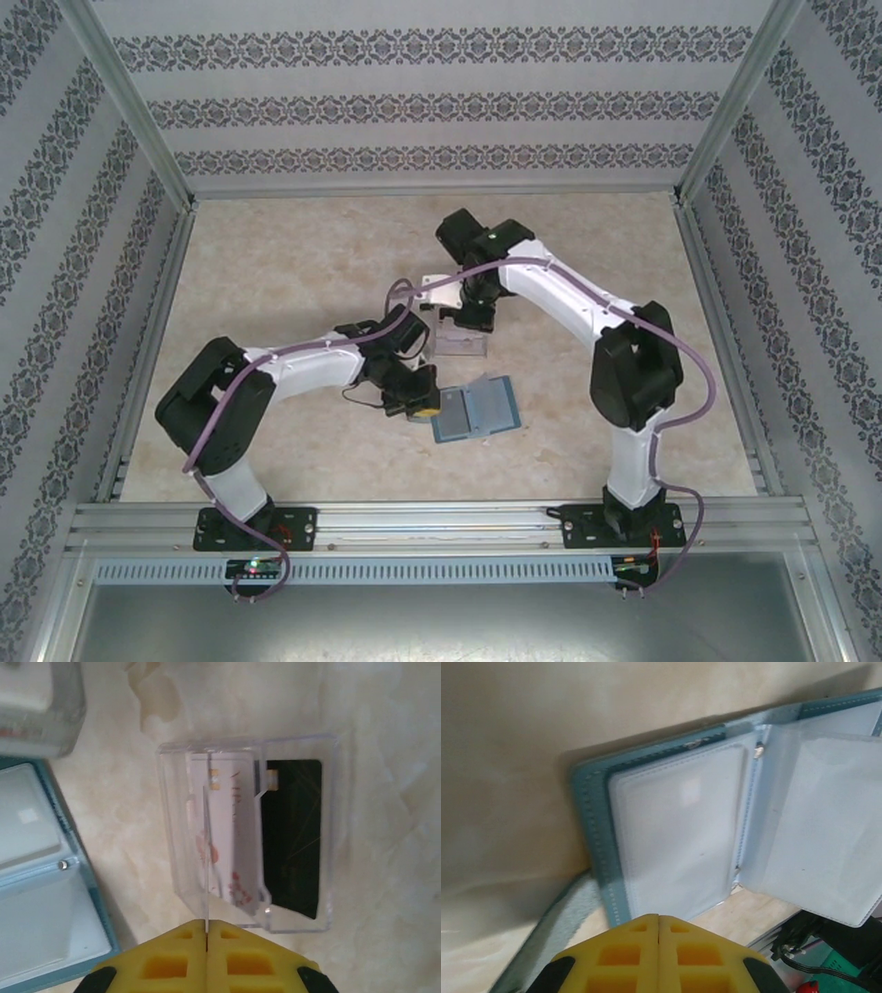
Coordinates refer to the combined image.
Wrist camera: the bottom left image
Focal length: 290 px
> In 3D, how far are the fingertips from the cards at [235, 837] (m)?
Estimated at 0.068 meters.
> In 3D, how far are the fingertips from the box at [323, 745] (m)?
Estimated at 0.153 meters.
